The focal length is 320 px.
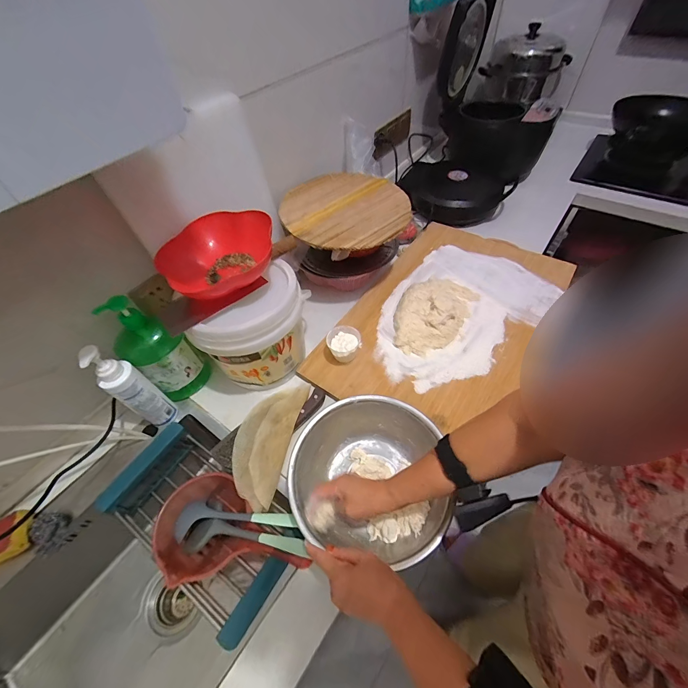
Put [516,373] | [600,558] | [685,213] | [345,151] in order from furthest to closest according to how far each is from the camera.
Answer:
[685,213] > [345,151] > [516,373] > [600,558]

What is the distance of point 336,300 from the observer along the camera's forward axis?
3.036ft

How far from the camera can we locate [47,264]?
618 mm

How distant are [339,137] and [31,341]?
0.876 m

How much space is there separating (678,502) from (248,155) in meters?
0.803

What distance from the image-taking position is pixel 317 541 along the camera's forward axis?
46.0cm

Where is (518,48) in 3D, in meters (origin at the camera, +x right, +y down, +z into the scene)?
(0.733, -1.239, 1.330)

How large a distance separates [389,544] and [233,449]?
340 mm

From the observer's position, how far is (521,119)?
1.096 meters

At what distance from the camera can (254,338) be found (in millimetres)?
554

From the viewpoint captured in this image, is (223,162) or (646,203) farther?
(646,203)

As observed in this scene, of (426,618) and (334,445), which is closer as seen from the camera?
(426,618)

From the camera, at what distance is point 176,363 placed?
64.7 centimetres

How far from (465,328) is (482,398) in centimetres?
19.3

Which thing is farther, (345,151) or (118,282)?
(345,151)

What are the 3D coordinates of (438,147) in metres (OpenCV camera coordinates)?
(0.409, -0.850, 1.369)

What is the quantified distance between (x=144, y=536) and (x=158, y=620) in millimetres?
171

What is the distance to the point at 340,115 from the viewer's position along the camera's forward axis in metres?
0.902

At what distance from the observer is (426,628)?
34.8cm

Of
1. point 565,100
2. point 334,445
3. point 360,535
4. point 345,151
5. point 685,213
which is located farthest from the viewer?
point 565,100

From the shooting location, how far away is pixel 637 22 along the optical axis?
138.8 cm

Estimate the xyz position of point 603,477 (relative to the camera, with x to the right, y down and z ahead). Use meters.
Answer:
(0.189, 0.097, 0.230)

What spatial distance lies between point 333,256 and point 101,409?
0.601 metres
